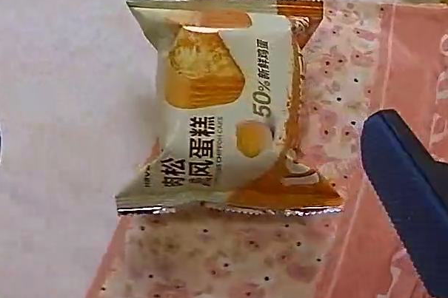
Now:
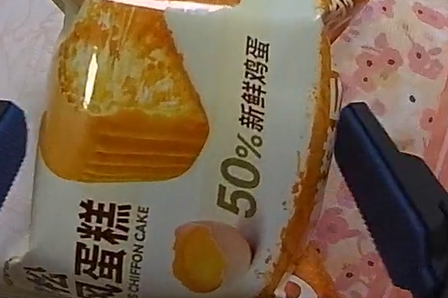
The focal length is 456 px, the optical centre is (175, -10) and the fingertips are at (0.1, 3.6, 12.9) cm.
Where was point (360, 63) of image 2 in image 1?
[322, 63]
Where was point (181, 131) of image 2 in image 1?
[233, 81]
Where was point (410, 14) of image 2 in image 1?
[351, 34]
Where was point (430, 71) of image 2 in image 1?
[365, 63]
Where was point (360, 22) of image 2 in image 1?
[320, 40]
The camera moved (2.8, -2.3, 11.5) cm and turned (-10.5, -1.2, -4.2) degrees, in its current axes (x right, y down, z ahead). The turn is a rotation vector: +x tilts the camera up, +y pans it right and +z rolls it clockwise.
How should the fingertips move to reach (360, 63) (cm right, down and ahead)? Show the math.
Same point in image 1: (322, 63)
Lens distortion: large, but it mostly cancels out here
With the camera's turn undone = (322, 63) rotated by (10.5, 1.2, 4.2) degrees = (328, -10)
Parallax in y = -10 - 63 = -73 px
Pixels from centre = -10 - (-10) = 0 px
Depth = (focal length * move down - pixels from centre * move ahead) / parallax = (456 * (-2.3) - 0 * 11.5) / (-73) = (-1048.8 - 0) / (-73) = -1048.8 / (-73) = 14.4 cm
Right of the camera ≈ 6.3 cm
Down from the camera ≈ 2.5 cm
From the fingertips = (right, down, depth) - fingertips = (6.3, 2.5, 14.4) - (0.1, 3.6, 12.9) = (6.2, -1.1, 1.5) cm
Is that point where the fingertips would close? no
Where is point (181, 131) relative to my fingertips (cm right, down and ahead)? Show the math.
Same point in image 1: (233, 81)
Lens distortion: small
With the camera's turn undone = (233, 81) rotated by (10.5, 1.2, 4.2) degrees = (238, 1)
Parallax in y = 1 - 131 = -130 px
Pixels from centre = 1 - (-10) = 11 px
Depth = (focal length * move down - pixels from centre * move ahead) / parallax = (456 * (-2.3) - 11 * 11.5) / (-130) = (-1048.8 - 126.5) / (-130) = -1175.3 / (-130) = 9.0 cm
Right of the camera = (x - centre x) * depth / focal length = (181 - 175) * 9.0 / 456 = 0.1 cm
Down from the camera = (y - centre y) * depth / focal length = (131 - (-10)) * 9.0 / 456 = 2.8 cm
From the fingertips = (right, down, depth) - fingertips = (0.1, 2.8, 9.0) - (0.1, 3.6, 12.9) = (0.0, -0.8, -3.9) cm
Is that point where the fingertips would close? maybe
